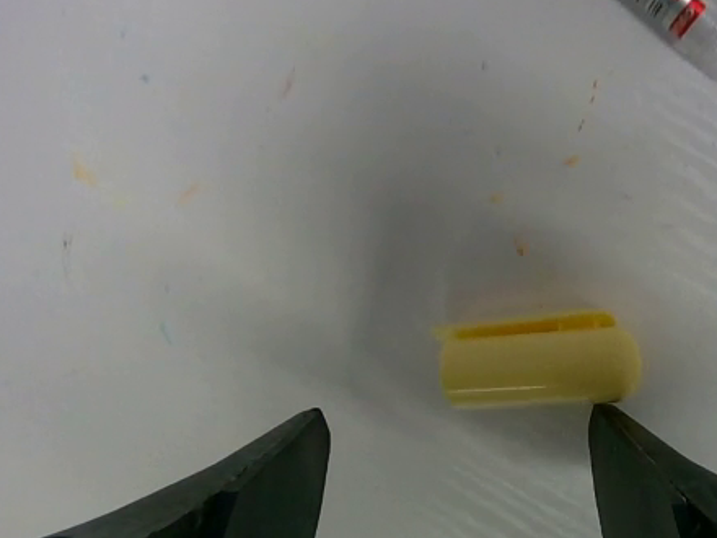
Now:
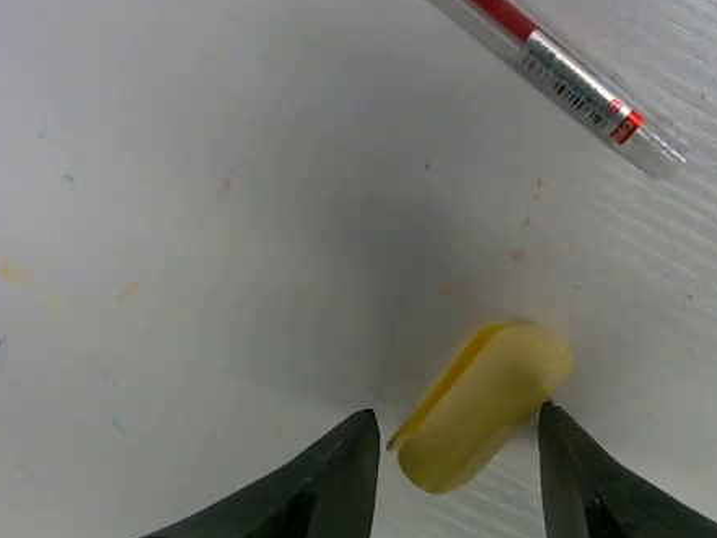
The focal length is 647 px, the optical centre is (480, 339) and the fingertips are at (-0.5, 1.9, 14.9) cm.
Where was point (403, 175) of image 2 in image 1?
[459, 76]
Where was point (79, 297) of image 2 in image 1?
[140, 199]
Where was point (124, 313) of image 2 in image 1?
[181, 218]
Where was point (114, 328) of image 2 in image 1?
[170, 233]
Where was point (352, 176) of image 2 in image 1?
[410, 77]
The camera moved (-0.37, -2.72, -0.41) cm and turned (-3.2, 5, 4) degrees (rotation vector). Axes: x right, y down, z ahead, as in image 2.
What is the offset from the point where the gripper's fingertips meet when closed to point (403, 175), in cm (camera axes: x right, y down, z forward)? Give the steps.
Match in image 1: (459, 76)
Lens distortion: small
With the camera's turn undone = (459, 76) rotated by (3.2, -5, -4) degrees = (381, 35)
Disparity in y = 35 - 175 = -140 px
Pixels from centre = 35 - 339 = -304 px
Depth = (focal length * move down - pixels from centre * move ahead) / disparity = (647 * (-2.72) - (-304) * (-0.41)) / (-140) = (-1759.84 - 124.64) / (-140) = -1884.48 / (-140) = 13.5 cm
Right of the camera = (x - centre x) * depth / focal length = (403 - 480) * 13.5 / 647 = -1.6 cm
Down from the camera = (y - centre y) * depth / focal length = (175 - 339) * 13.5 / 647 = -3.4 cm
From the fingertips = (right, down, depth) - fingertips = (-1.6, -3.4, 13.5) - (-0.5, 1.9, 14.9) = (-1.1, -5.3, -1.4) cm
Would the fingertips close on that exact spot? no
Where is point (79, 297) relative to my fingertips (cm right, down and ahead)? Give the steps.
Match in image 1: (140, 199)
Lens distortion: small
With the camera's turn undone = (140, 199) rotated by (3.2, -5, -4) degrees = (48, 180)
Disparity in y = 180 - 297 = -117 px
Pixels from centre = 180 - 339 = -159 px
Depth = (focal length * move down - pixels from centre * move ahead) / disparity = (647 * (-2.72) - (-159) * (-0.41)) / (-117) = (-1759.84 - 65.19) / (-117) = -1825.03 / (-117) = 15.6 cm
Right of the camera = (x - centre x) * depth / focal length = (79 - 480) * 15.6 / 647 = -9.7 cm
Down from the camera = (y - centre y) * depth / focal length = (297 - 339) * 15.6 / 647 = -1.0 cm
From the fingertips = (right, down, depth) - fingertips = (-9.7, -1.0, 15.6) - (-0.5, 1.9, 14.9) = (-9.2, -2.9, 0.7) cm
Would the fingertips close on that exact spot? no
